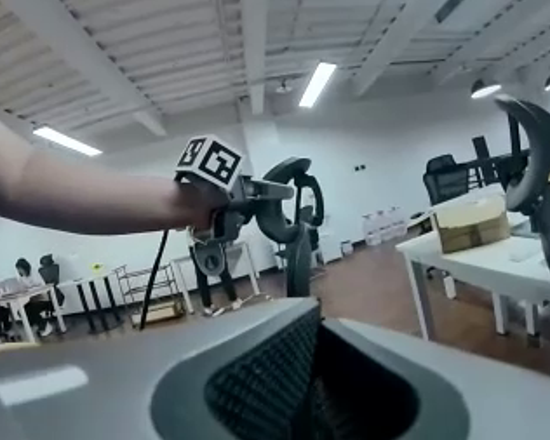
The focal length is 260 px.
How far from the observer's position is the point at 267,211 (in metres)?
0.44

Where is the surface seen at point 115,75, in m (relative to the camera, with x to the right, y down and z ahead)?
(-1.903, -1.542, 2.615)

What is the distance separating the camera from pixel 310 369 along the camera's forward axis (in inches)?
4.44

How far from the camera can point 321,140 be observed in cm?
416.0

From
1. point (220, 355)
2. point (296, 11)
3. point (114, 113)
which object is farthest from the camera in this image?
point (114, 113)

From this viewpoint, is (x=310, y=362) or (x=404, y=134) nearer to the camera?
(x=310, y=362)

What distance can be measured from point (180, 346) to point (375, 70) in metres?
4.34

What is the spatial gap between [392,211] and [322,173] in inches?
53.55

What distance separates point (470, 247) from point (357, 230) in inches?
141.20

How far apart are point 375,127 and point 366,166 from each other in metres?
0.71

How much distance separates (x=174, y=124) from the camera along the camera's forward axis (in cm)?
404.9

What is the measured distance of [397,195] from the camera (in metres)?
4.18

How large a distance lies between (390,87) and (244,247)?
371.5cm

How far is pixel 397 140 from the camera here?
412.9 centimetres

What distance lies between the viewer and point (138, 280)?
3893 mm

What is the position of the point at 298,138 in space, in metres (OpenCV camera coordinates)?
(0.361, -1.318, 4.158)

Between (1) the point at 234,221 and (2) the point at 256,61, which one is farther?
(2) the point at 256,61

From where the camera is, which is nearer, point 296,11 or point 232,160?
point 232,160

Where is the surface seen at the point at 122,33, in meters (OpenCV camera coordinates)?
(-1.631, -1.759, 2.148)

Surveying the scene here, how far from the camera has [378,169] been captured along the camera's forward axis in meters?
4.17

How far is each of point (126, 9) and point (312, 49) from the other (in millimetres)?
2310

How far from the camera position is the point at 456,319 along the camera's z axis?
1.50 meters

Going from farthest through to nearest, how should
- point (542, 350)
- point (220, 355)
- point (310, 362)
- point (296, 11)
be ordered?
1. point (296, 11)
2. point (542, 350)
3. point (310, 362)
4. point (220, 355)
